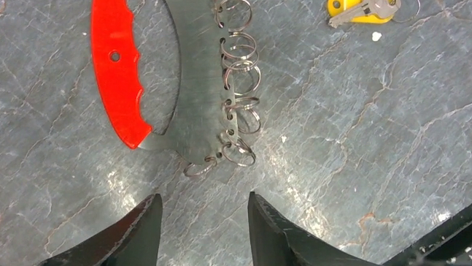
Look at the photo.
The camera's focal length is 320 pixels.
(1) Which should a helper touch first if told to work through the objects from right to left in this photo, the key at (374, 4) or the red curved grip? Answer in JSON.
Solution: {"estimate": "the key"}
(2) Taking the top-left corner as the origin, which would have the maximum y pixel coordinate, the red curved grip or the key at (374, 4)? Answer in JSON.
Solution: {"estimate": "the red curved grip"}
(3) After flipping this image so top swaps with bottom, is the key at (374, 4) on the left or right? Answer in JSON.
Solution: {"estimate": "right"}
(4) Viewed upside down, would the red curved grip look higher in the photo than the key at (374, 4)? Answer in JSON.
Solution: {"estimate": "yes"}
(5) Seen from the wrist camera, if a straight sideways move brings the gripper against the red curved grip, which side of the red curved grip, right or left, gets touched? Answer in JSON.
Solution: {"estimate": "right"}
